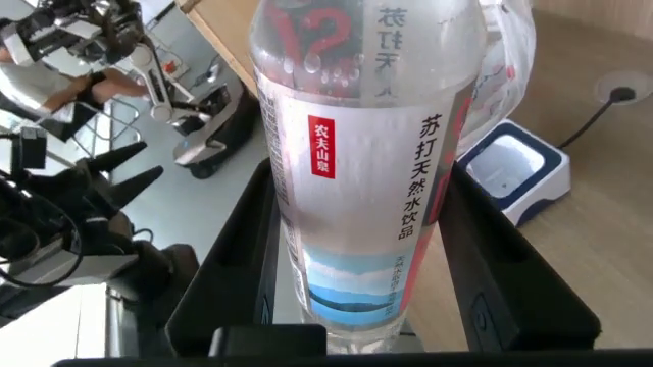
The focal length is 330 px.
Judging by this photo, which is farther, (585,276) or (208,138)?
(208,138)

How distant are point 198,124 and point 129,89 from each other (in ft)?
4.397

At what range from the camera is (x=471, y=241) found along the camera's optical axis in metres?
0.087

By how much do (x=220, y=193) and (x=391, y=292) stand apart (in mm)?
1962

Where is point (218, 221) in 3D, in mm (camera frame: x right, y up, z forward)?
(-591, -215, 1850)

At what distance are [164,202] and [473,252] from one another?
240.6 centimetres

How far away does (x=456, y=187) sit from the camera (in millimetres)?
105

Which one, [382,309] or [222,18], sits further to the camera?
[222,18]

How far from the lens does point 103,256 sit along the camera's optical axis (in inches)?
18.67

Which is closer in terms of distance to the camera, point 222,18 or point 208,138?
point 222,18

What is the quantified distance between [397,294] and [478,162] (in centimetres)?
32.7

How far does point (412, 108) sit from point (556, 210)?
0.410m

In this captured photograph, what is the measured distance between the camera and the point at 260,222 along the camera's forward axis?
0.092 meters

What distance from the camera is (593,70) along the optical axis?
1.511 ft

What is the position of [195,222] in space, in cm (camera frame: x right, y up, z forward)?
(-75.8, -23.2, 194.3)

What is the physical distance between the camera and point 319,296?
0.123 meters

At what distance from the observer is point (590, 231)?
0.362 m

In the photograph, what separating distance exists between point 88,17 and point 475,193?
1827 millimetres

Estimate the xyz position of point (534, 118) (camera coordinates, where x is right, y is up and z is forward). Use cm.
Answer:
(29.1, 9.0, 46.3)

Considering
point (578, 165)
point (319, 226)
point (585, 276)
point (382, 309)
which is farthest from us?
point (578, 165)

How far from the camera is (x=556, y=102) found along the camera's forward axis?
0.462 meters

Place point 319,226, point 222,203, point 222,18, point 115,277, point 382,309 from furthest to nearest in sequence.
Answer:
point 222,203, point 222,18, point 115,277, point 382,309, point 319,226

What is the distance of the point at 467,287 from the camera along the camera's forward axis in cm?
8.9
